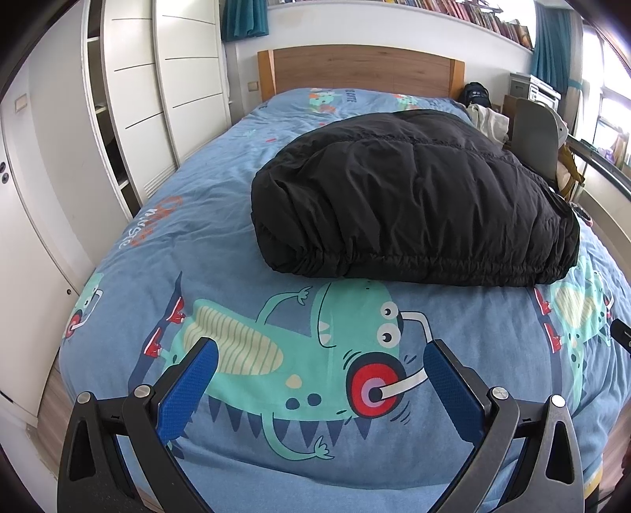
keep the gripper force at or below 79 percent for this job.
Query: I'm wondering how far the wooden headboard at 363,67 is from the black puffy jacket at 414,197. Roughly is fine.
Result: 175 centimetres
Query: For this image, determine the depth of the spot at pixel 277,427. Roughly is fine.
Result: 20 centimetres
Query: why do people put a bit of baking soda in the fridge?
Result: it helps soak up bad smells.
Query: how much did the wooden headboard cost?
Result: can't tell from a photo
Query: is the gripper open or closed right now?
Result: it's open, with the two jaws well apart.
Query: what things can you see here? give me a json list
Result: ["bed", "blue bedcover with cartoon creatures", "black puffy item", "wooden headboard", "white wardrobe", "books", "teal curtains", "chair", "window", "gripper"]
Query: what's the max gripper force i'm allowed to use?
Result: the limit is 79 percent.
